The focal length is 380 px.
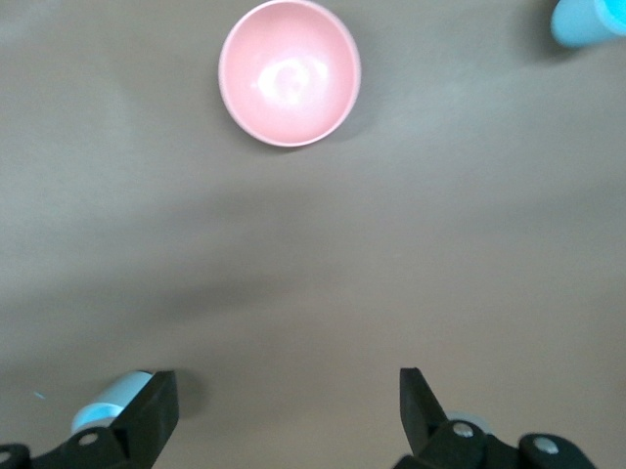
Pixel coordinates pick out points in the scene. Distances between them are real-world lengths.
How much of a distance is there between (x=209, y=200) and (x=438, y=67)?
29.5 cm

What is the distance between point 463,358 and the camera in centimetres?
48.5

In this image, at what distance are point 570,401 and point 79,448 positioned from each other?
0.589 m

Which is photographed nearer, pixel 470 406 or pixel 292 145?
pixel 292 145

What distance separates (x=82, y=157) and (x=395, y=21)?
14.98 inches

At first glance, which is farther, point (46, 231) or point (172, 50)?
point (46, 231)

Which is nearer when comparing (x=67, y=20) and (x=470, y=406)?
(x=67, y=20)

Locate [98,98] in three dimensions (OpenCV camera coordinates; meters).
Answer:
(-0.242, -0.154, 0.418)

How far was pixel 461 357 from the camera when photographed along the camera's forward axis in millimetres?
484

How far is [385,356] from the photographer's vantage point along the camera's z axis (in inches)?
19.10

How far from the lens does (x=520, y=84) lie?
0.410 meters

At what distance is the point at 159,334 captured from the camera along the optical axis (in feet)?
1.580

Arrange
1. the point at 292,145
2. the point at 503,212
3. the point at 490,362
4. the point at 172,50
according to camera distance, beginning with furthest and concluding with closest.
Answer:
1. the point at 490,362
2. the point at 503,212
3. the point at 172,50
4. the point at 292,145

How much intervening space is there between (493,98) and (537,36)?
2.93 inches

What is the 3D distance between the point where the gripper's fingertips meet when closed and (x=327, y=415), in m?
0.388

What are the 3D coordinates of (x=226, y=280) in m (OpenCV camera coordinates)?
(-0.109, 0.055, 0.464)

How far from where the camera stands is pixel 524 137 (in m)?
0.422

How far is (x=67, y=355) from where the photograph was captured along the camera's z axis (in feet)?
1.603

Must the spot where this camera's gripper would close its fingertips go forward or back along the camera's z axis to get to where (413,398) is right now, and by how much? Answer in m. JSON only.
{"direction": "back", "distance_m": 0.036}

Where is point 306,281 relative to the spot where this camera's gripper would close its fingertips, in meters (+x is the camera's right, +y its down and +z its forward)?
(0.000, -0.004, 0.300)

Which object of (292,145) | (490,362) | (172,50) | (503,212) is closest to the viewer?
(292,145)

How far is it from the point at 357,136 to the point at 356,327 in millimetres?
233

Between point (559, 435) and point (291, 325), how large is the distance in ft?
1.299

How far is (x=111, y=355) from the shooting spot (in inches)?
19.23

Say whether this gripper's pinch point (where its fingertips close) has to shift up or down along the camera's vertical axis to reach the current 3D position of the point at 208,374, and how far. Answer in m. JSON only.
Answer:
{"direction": "down", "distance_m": 0.122}

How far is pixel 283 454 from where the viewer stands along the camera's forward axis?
0.521 meters

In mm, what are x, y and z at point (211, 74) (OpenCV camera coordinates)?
(-113, -176, 411)
